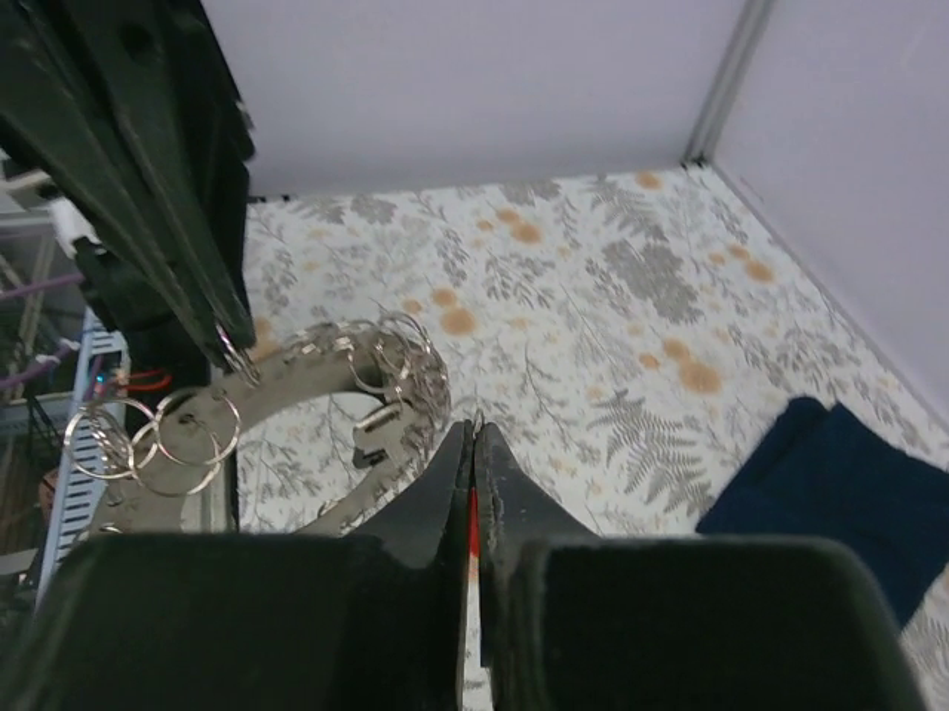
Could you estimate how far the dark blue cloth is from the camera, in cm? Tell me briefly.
I'd say 52.1 cm.
